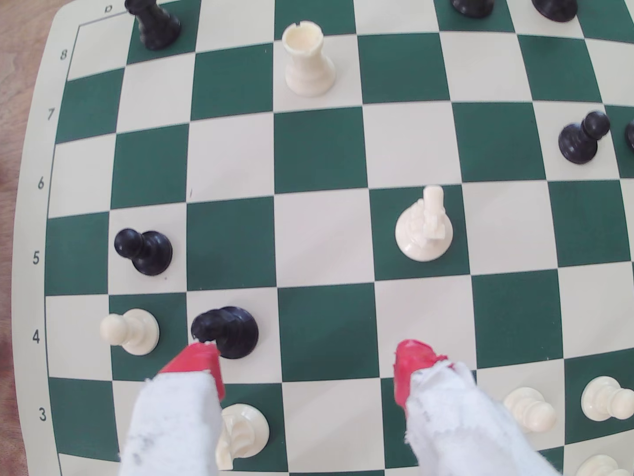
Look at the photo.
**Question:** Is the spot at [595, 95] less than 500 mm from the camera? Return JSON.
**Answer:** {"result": true}

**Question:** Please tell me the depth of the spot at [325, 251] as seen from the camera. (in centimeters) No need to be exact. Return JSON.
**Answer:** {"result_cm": 21}

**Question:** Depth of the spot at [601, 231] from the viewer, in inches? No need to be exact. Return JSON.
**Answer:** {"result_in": 8}

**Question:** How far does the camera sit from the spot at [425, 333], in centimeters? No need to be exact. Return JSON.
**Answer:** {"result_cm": 20}

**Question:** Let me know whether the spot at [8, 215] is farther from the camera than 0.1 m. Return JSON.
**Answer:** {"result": true}

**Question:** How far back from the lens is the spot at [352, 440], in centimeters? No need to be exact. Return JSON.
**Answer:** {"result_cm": 19}

